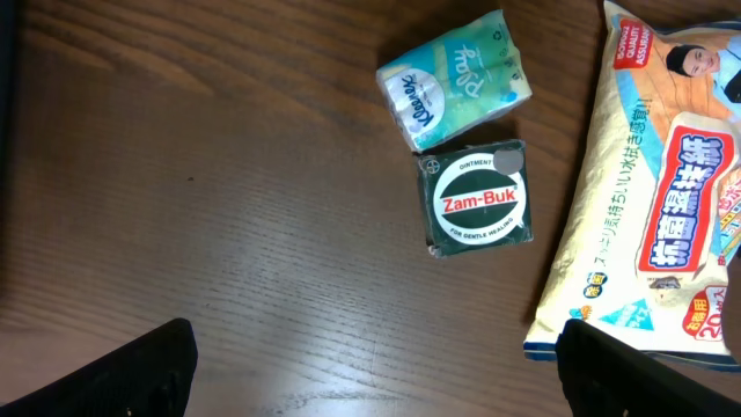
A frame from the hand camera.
Input: Distance from the jaw tips to the green packet located at [454, 82] along the approach axis?
Output: 5.6 in
Input: teleop check: sideways distance from claw to the green packet located at [454, 82]?
Output: right: 1.7 in
